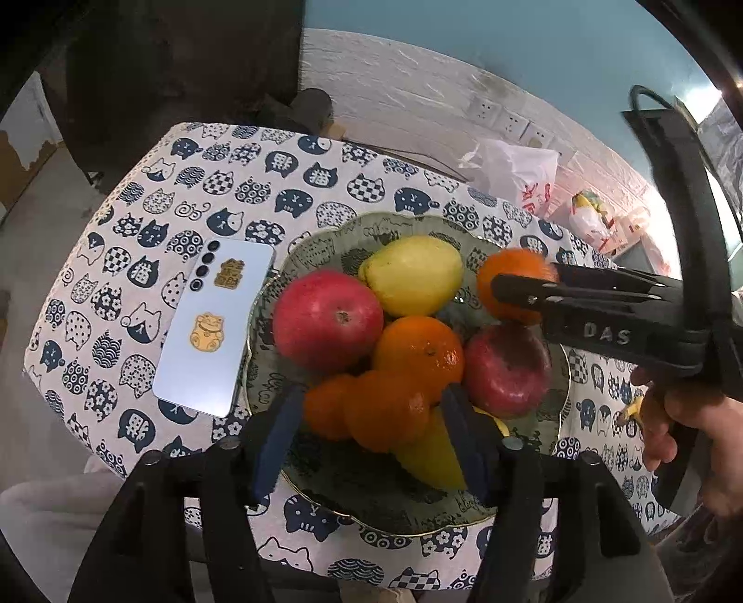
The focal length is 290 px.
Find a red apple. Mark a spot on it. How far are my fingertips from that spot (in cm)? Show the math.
Where the fingertips would meet: pixel (368, 387), depth: about 13.1 cm
Red apple: pixel (329, 319), depth: about 17.2 cm
Forward = object depth - fingertip depth = 17.2 - 13.1 = 4.1 cm
Right of the fingertips: about -2.4 cm
Down from the fingertips: about -3.1 cm
Total distance = sqrt(forward^2 + right^2 + down^2) = sqrt(4.1^2 + (-2.4)^2 + (-3.1)^2) = 5.7 cm
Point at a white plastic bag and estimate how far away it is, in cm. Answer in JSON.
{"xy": [517, 174], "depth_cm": 58.2}
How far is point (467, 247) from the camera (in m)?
0.24
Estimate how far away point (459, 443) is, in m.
0.09
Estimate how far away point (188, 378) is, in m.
0.19
